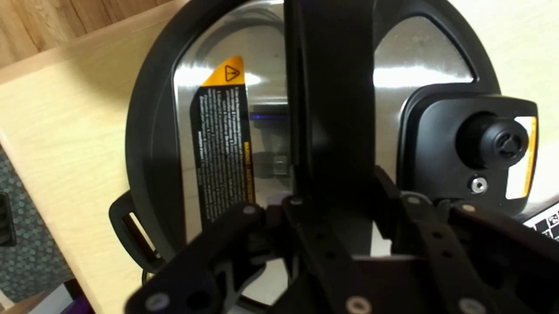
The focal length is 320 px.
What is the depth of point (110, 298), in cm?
54.1
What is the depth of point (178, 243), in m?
0.20
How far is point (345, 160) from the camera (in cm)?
14.5
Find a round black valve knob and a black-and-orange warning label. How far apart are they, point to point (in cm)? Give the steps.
Round black valve knob: pixel (504, 144), depth: about 16.8 cm
Black-and-orange warning label: pixel (222, 152), depth: about 18.6 cm
Difference across the image: about 15.1 cm
Depth difference = 18.6 - 16.8 = 1.8 cm
Distance = sqrt(difference across the image^2 + depth difference^2) = sqrt(15.1^2 + 1.8^2) = 15.2 cm
